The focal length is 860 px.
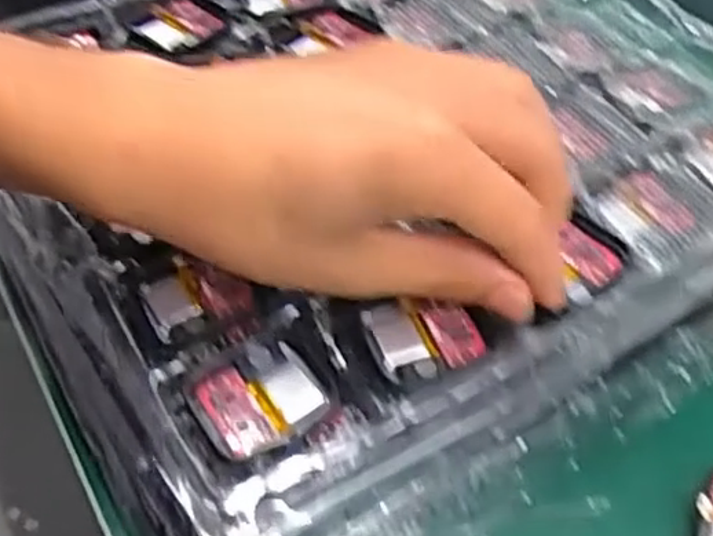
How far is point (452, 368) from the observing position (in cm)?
27.7

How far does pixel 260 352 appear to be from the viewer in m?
0.28

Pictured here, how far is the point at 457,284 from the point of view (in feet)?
0.88

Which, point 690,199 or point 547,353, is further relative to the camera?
point 690,199

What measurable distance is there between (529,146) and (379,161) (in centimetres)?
6.1

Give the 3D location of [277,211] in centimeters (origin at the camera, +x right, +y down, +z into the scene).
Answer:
(-2.2, -1.6, 24.3)

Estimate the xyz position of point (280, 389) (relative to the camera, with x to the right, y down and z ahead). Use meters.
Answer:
(-0.024, 0.039, 0.273)

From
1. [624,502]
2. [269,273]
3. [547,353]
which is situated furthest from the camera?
[624,502]

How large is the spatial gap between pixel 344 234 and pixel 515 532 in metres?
0.15

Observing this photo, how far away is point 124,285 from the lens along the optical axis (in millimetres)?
302

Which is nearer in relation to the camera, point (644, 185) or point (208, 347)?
point (208, 347)

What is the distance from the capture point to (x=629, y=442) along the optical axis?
0.34 m

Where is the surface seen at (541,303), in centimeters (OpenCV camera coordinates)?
(6.1, 1.2, 28.1)

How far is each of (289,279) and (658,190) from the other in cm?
16.2

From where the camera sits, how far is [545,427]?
33.1cm

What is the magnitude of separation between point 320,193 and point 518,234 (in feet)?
0.19

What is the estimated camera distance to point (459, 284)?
0.880 feet

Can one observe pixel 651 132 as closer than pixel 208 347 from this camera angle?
No

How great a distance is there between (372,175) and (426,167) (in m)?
0.01

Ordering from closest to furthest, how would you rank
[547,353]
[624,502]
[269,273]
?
[269,273] → [547,353] → [624,502]

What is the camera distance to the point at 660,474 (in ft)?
1.09

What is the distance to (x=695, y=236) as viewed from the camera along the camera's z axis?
318mm

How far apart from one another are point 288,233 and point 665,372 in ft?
0.60
